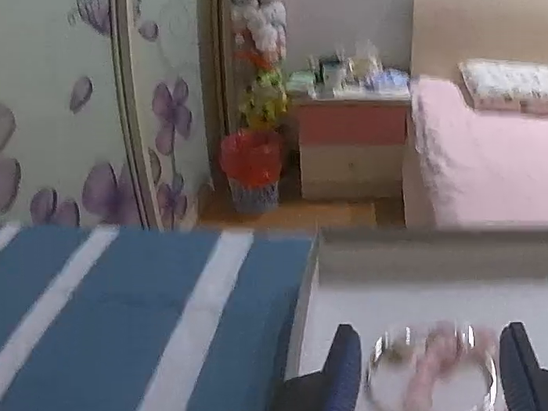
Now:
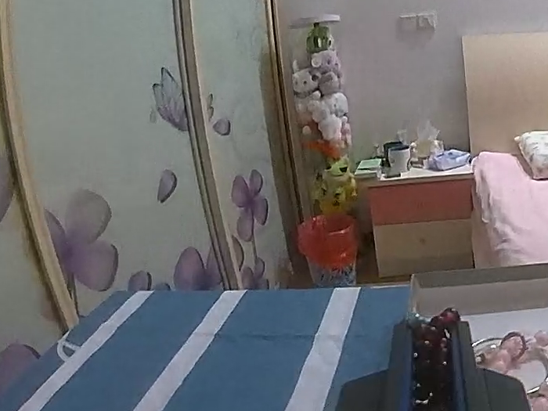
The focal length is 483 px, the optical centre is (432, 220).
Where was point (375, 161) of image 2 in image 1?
[308, 76]
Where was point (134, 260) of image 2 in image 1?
[38, 176]
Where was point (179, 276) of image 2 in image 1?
[88, 193]
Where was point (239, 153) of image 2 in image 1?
[165, 60]
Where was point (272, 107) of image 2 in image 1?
[207, 15]
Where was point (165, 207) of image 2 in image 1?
[77, 117]
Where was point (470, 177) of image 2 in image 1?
[407, 103]
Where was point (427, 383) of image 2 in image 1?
moved
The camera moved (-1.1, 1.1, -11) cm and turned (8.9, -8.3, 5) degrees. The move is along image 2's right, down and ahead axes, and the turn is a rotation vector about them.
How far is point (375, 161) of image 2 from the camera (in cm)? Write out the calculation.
Match in image 1: (308, 76)
Lens distortion: too large to triangulate
Estimated depth ≈ 210.8 cm
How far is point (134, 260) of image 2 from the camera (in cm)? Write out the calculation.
Match in image 1: (38, 176)
Lens distortion: too large to triangulate
Estimated depth ≈ 104.7 cm
